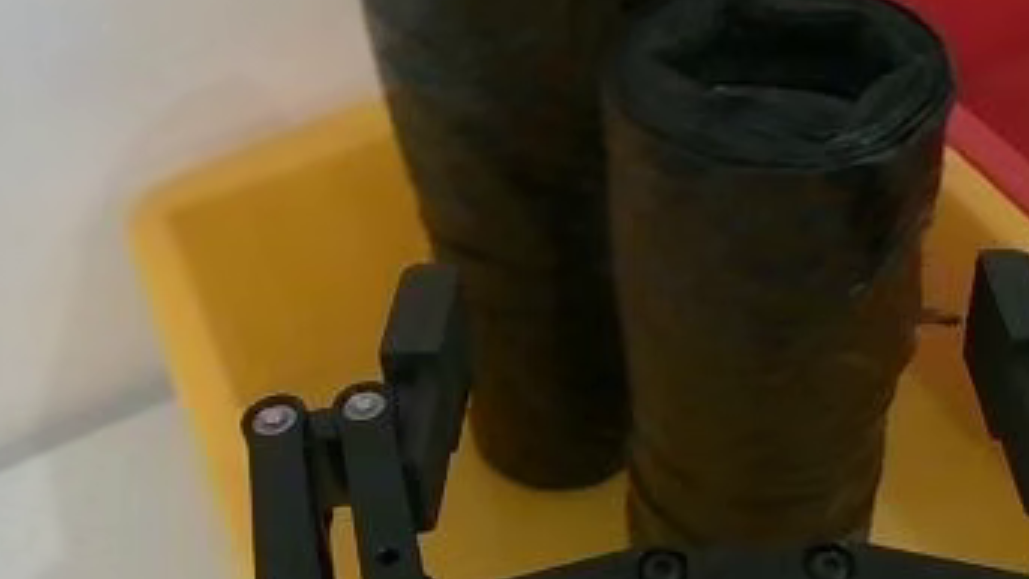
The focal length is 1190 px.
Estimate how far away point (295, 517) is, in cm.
14.0
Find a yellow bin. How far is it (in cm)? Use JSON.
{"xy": [277, 250], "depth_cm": 29.1}
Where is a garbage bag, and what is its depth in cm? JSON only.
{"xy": [778, 106], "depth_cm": 15.5}
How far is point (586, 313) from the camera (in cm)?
24.1
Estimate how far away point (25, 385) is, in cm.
30.6
